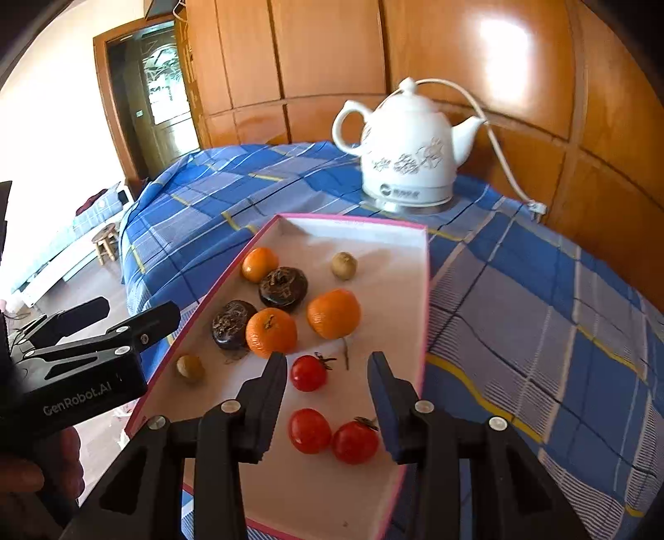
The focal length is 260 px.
What's the camera's distance to the small brownish-green fruit near (190,368)? A rough figure will do.
=> 7 inches.
Depth reading at the white kettle near (409,154)? A rough figure will do.
=> 11 inches.
depth from camera for the spot at pixel (208,87)
A rough figure will do.
=> 33 inches.
For the log: distance between the white kettle near (409,154) and the orange near (259,264)? A rough figure will do.
=> 9 inches.
distance camera the pink-rimmed tray near (423,291)
A rough figure will do.
=> 8 inches.
From the camera, how far is the orange near (259,264)? A rough figure will do.
=> 10 inches.
